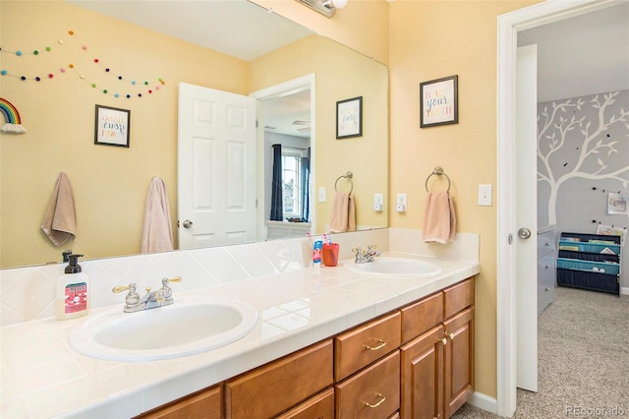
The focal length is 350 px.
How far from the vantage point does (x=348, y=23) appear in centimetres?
204

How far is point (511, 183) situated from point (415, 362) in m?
1.08

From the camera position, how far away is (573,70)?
3.62 metres

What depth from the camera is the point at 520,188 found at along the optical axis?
206 centimetres

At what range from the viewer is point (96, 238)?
111 cm

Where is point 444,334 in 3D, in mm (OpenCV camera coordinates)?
(607, 584, 1628)

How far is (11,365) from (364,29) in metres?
2.20

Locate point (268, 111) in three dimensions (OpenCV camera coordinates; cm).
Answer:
(-22, -46, 165)

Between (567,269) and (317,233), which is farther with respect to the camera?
(567,269)

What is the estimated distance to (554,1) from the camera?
1686 mm

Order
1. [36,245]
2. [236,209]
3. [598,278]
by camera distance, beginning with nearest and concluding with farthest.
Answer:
[36,245] < [236,209] < [598,278]

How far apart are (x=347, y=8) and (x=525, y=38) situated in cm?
184

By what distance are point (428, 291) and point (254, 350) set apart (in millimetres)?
916

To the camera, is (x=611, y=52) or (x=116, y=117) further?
(x=611, y=52)

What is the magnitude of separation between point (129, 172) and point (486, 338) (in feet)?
6.31

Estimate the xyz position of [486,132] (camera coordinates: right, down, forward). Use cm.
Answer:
(94, -42, 189)

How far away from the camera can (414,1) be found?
85.3 inches

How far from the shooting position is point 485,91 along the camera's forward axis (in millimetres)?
1898

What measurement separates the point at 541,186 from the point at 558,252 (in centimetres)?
93

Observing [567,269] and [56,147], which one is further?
[567,269]

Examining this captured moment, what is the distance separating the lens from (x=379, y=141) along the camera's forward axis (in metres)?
2.25

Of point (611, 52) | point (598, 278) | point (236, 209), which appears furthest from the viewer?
point (598, 278)

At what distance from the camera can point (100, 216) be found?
1121 mm
